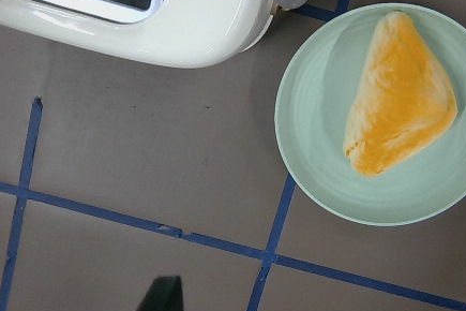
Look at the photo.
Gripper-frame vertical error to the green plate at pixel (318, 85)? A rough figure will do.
5 cm up.
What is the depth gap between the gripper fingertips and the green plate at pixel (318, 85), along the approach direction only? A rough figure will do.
Approximately 29 cm.
